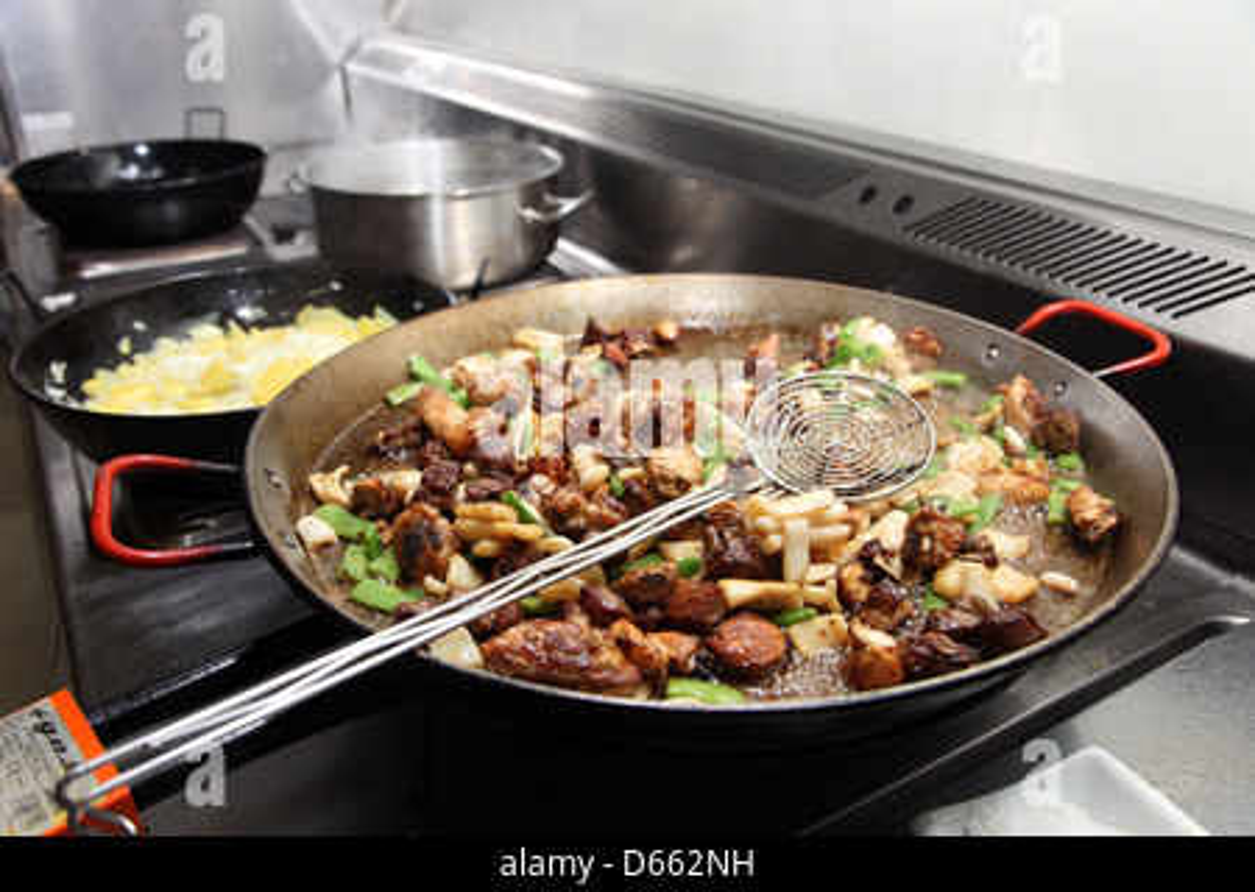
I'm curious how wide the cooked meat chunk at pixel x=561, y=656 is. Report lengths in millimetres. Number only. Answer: 38
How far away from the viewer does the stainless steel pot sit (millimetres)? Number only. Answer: 1168
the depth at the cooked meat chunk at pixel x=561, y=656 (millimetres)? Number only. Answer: 638
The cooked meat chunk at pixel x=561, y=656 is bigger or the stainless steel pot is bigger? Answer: stainless steel pot
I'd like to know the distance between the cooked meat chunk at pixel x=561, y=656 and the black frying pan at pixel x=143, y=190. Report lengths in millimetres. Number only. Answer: 982
